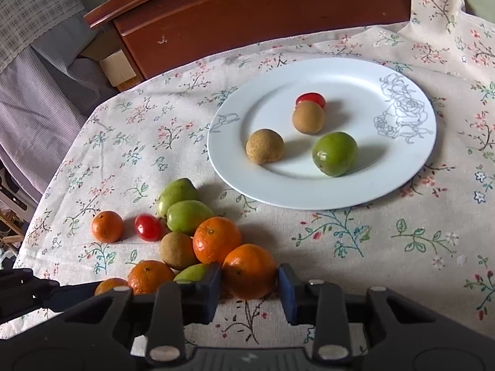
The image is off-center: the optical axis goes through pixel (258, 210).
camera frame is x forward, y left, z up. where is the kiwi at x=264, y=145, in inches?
8.3, -0.5, 1.7
